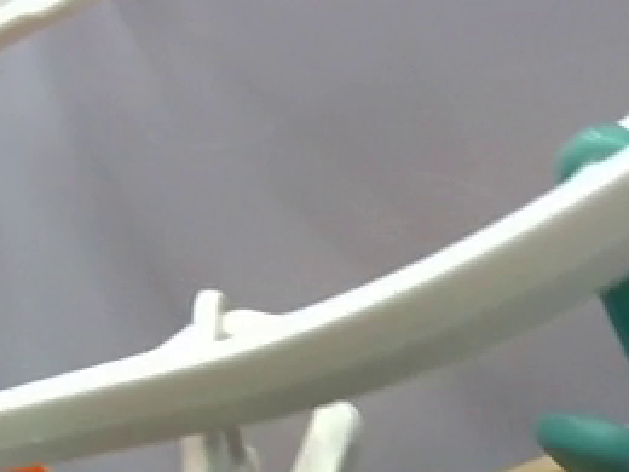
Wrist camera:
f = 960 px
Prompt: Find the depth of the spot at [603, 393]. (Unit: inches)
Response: 24.3 in

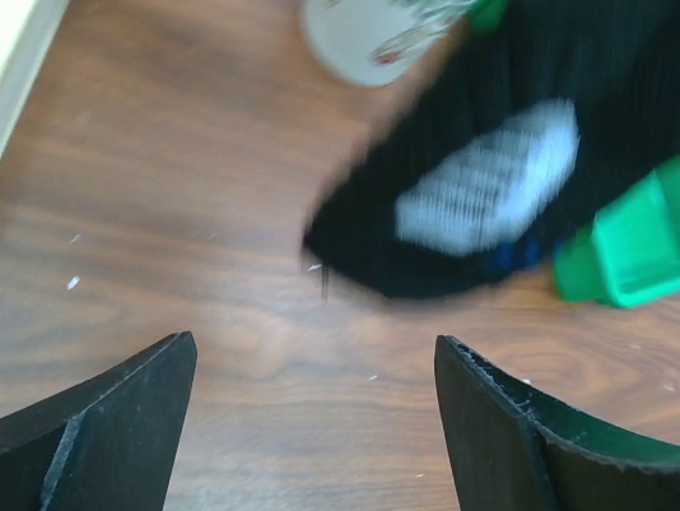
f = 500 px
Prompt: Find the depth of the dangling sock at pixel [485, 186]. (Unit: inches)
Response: 6.4 in

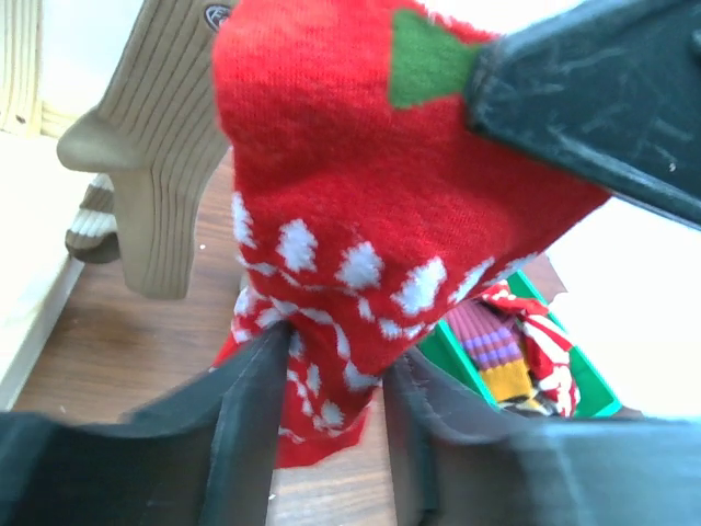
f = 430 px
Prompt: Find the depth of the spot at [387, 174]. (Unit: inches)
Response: 3.1 in

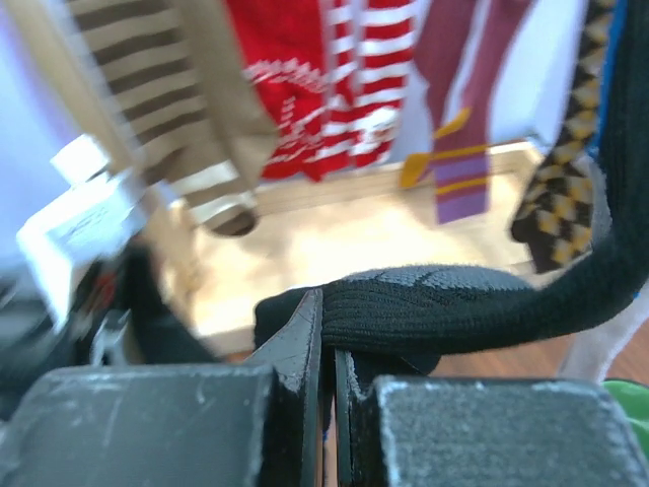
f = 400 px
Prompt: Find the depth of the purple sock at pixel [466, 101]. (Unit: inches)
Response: 18.4 in

